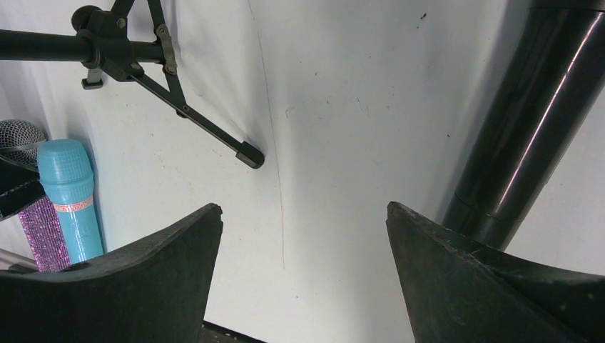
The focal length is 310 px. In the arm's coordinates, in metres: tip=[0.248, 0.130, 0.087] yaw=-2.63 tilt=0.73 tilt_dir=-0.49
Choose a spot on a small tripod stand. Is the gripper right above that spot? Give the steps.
Small tripod stand: pixel (101, 48)
Where the gripper would land: (350, 170)
Gap right in the picture ≈ -0.135 m
Gap up in the picture ≈ 0.078 m
Picture right, in the arm's axes = (cos(yaw), sin(yaw)) = (cos(-2.63), sin(-2.63)) = (-0.872, -0.490)
Picture up, in the arm's axes = (-sin(yaw), cos(yaw)) = (0.490, -0.872)
Move = gap right × picture right + gap up × picture up = -0.135 × (-0.872, -0.490) + 0.078 × (0.490, -0.872) = (0.156, -0.002) m
New position = tip + move = (0.248, 0.130) + (0.156, -0.002) = (0.404, 0.128) m
Distance to move = √(0.156² + (-0.002)²) = 0.156 m
Lined up (within 0.02 m)? 0.156 ≥ 0.02, so no
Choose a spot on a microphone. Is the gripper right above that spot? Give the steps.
Microphone: pixel (63, 162)
Where the gripper would land: (350, 170)
Gap right in the picture ≈ -0.282 m
Gap up in the picture ≈ -0.018 m, after correcting for the viewing angle (in raw pixels, the point is above the landing spot)
Picture right, in the arm's axes = (cos(yaw), sin(yaw)) = (cos(-2.63), sin(-2.63)) = (-0.872, -0.490)
Picture up, in the arm's axes = (-sin(yaw), cos(yaw)) = (0.490, -0.872)
Move = gap right × picture right + gap up × picture up = -0.282 × (-0.872, -0.490) + (-0.018) × (0.490, -0.872) = (0.237, 0.154) m
New position = tip + move = (0.248, 0.130) + (0.237, 0.154) = (0.485, 0.284) m
Distance to move = √(0.237² + 0.154²) = 0.283 m
Lined up (within 0.02 m)? 0.283 ≥ 0.02, so no
